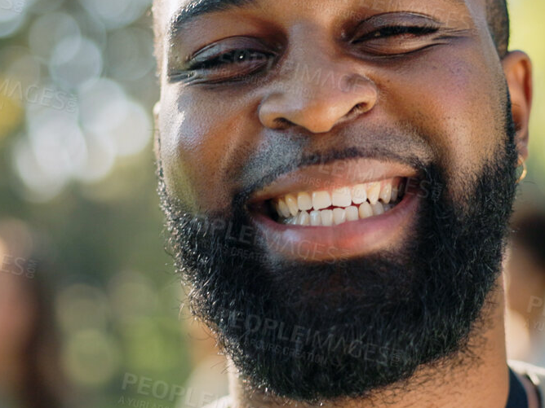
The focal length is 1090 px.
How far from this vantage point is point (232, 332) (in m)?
1.92

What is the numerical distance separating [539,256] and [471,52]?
3.76 metres

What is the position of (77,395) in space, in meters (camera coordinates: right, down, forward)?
(-1.03, 1.02, 5.89)

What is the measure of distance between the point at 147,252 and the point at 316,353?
26.8 m

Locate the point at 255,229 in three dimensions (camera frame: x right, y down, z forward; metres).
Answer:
(-0.03, 0.04, 1.90)

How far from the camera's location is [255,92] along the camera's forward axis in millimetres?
1933

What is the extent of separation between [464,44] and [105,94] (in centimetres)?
1779

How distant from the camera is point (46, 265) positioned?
561 cm

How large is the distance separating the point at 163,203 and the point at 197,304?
22 centimetres

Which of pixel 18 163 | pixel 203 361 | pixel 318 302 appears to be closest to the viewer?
pixel 318 302

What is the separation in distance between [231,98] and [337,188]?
0.88 ft

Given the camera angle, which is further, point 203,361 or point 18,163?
point 18,163

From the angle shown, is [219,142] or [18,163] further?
[18,163]

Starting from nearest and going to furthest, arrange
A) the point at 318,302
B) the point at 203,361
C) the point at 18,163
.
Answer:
the point at 318,302, the point at 203,361, the point at 18,163

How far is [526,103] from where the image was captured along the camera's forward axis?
2286 mm

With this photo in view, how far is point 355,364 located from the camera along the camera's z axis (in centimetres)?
183

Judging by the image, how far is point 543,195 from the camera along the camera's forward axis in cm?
699

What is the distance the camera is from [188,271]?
2.04m

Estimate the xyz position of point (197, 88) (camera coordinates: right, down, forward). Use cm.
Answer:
(-14, -21, 202)

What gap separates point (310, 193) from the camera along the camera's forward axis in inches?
73.3

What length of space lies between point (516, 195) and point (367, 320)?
0.45m

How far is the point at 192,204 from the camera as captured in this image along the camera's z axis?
1992 millimetres
